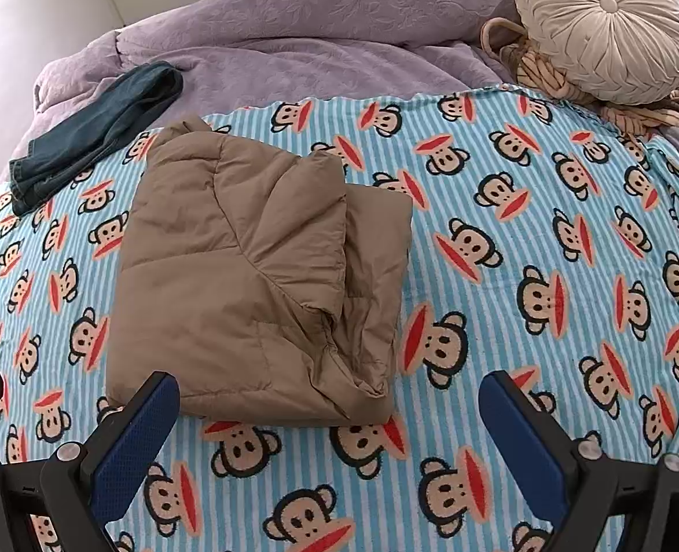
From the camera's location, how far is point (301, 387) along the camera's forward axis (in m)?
0.247

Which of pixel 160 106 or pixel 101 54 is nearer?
pixel 160 106

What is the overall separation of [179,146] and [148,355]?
230 mm

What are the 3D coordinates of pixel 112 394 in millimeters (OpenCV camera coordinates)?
(-205, 109, 260)

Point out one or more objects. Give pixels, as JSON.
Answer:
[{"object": "round beige cushion", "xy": [603, 22]}]

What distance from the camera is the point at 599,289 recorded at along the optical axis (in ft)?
1.147

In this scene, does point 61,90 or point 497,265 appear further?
point 61,90

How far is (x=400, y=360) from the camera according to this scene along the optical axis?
13.36 inches

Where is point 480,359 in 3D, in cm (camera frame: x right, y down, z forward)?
(14.2, 8.4, 33.0)

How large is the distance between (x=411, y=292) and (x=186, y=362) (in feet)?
0.775

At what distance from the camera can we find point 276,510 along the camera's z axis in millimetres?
274

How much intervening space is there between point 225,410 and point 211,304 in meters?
0.083

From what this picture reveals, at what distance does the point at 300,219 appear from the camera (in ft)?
0.966

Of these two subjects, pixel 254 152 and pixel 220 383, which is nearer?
pixel 220 383

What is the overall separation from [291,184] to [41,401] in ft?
1.430

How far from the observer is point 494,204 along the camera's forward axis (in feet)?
1.406

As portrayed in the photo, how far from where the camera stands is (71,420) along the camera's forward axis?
316 mm

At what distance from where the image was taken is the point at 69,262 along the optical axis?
42.2 cm
